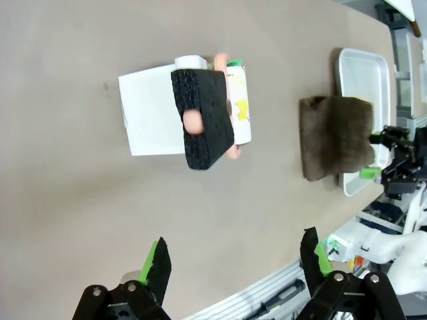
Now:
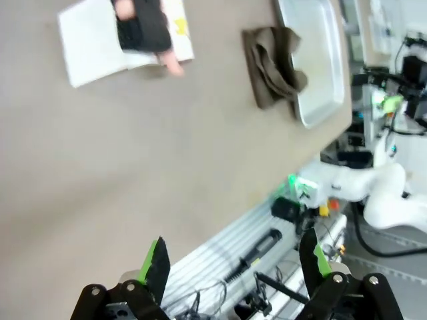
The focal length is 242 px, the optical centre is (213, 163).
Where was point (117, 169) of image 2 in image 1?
[164, 231]
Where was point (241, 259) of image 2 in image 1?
[262, 303]
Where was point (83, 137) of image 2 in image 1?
[137, 202]
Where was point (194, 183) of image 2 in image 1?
[233, 246]
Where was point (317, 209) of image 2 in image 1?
[344, 263]
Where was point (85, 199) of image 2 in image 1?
[131, 253]
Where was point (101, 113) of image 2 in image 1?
[156, 182]
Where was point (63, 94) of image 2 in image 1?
[120, 160]
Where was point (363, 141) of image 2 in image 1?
[400, 194]
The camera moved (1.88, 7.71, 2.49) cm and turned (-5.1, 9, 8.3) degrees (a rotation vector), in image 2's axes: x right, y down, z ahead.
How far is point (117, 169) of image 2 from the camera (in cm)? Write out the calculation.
In image 1: (164, 231)
Lens distortion: too large to triangulate
Depth ≈ 31.8 cm
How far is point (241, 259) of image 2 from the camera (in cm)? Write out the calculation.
In image 1: (262, 303)
Lens distortion: too large to triangulate
Depth ≈ 77.0 cm
